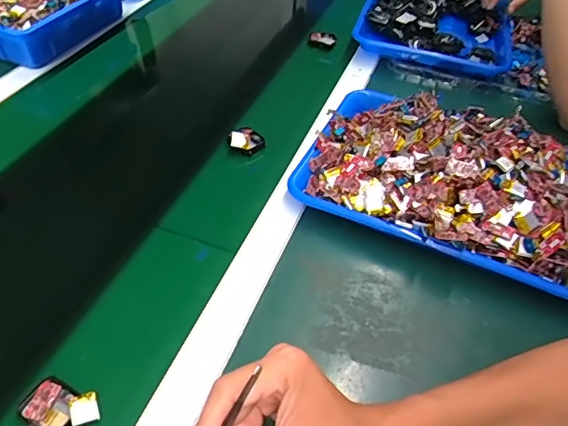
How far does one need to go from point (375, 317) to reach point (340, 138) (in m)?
0.229

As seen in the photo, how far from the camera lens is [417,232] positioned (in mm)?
498

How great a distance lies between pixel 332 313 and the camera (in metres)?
0.462

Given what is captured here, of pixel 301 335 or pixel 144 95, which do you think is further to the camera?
pixel 144 95

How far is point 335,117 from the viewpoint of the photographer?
0.600 metres

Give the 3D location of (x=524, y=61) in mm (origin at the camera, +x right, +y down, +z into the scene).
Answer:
(396, -250, 818)

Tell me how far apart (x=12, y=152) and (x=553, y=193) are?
720 millimetres

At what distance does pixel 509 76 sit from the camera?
30.79 inches

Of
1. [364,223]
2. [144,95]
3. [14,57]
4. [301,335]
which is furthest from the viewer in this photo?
[144,95]

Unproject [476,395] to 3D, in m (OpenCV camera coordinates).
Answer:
(0.134, 0.128, 0.347)

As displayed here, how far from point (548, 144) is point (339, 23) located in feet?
2.109

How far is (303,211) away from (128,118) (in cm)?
102.9

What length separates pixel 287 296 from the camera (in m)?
0.472

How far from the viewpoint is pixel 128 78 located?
1391mm

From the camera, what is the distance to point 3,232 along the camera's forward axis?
556mm

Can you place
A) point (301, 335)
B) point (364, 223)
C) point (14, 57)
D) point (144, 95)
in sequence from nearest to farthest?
1. point (301, 335)
2. point (364, 223)
3. point (14, 57)
4. point (144, 95)

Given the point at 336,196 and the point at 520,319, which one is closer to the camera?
the point at 520,319

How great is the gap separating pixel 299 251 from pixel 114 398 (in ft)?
0.723

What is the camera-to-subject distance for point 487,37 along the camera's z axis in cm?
85.6

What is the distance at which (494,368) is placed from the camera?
377 millimetres

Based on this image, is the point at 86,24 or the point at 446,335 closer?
the point at 446,335

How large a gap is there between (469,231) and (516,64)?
0.458 m

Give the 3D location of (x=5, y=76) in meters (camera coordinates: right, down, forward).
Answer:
(-0.395, -0.193, 0.706)
